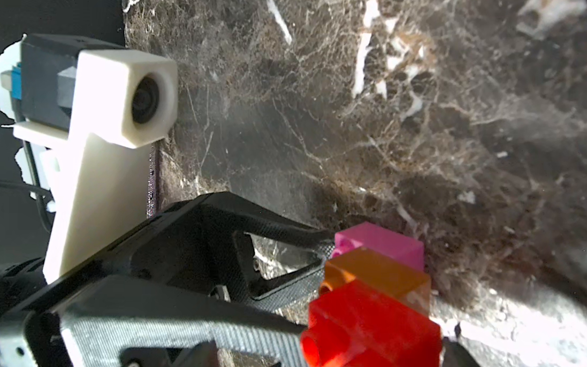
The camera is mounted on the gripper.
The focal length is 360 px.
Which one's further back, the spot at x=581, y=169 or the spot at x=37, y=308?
the spot at x=37, y=308
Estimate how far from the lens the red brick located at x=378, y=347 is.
approx. 94 mm
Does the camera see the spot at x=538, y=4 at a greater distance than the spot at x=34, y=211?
no
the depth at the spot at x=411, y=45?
approx. 127 mm
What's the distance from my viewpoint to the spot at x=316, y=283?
approx. 181 mm
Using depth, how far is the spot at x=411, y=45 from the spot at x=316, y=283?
approx. 112 mm
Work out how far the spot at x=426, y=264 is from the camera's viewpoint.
approx. 141 mm
